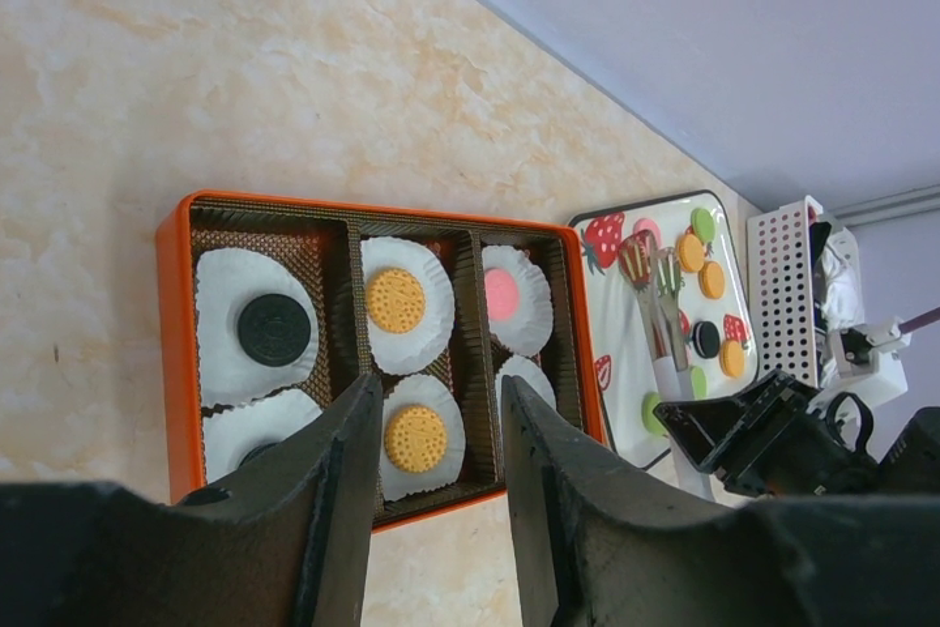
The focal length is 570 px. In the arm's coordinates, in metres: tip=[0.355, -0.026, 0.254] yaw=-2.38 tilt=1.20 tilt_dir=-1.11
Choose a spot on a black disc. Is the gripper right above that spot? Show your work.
Black disc: pixel (274, 327)
Where the gripper would land: (205, 416)
Error right in the picture ≈ 0.036 m
Error up in the picture ≈ 0.057 m
Picture right, in the arm's axes = (cos(yaw), sin(yaw)) = (cos(-2.38), sin(-2.38)) = (-0.724, -0.690)
Picture up, in the arm's axes = (-sin(yaw), cos(yaw)) = (0.690, -0.724)
Move = error right * picture right + error up * picture up = 0.036 * (-0.724, -0.690) + 0.057 * (0.690, -0.724) = (0.013, -0.066) m
Goal = tip + move = (0.355, -0.026) + (0.013, -0.066) = (0.368, -0.092) m
Length of the move = sqrt(0.013^2 + (-0.066)^2) = 0.067 m
Lined up (within 0.02 m)? 0.067 >= 0.02, so no
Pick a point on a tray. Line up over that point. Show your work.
Tray: pixel (310, 234)
Where the gripper would land: (205, 416)
Error right in the picture ≈ 0.056 m
Error up in the picture ≈ 0.122 m
Picture right, in the arm's axes = (cos(yaw), sin(yaw)) = (cos(-2.38), sin(-2.38)) = (-0.724, -0.690)
Picture up, in the arm's axes = (-sin(yaw), cos(yaw)) = (0.690, -0.724)
Move = error right * picture right + error up * picture up = 0.056 * (-0.724, -0.690) + 0.122 * (0.690, -0.724) = (0.044, -0.127) m
Goal = tip + move = (0.355, -0.026) + (0.044, -0.127) = (0.399, -0.153) m
Length of the move = sqrt(0.044^2 + (-0.127)^2) = 0.134 m
Lined up before the move (within 0.02 m)? 0.134 >= 0.02, so no
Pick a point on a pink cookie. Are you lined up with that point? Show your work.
Pink cookie: pixel (501, 290)
Where the gripper would land: (205, 416)
Error right in the picture ≈ 0.231 m
Error up in the picture ≈ 0.112 m
Picture right, in the arm's axes = (cos(yaw), sin(yaw)) = (cos(-2.38), sin(-2.38)) = (-0.724, -0.690)
Picture up, in the arm's axes = (-sin(yaw), cos(yaw)) = (0.690, -0.724)
Move = error right * picture right + error up * picture up = 0.231 * (-0.724, -0.690) + 0.112 * (0.690, -0.724) = (-0.090, -0.240) m
Goal = tip + move = (0.355, -0.026) + (-0.090, -0.240) = (0.265, -0.266) m
Length of the move = sqrt((-0.090)^2 + (-0.240)^2) = 0.256 m
Lined up (within 0.02 m)? 0.256 >= 0.02, so no
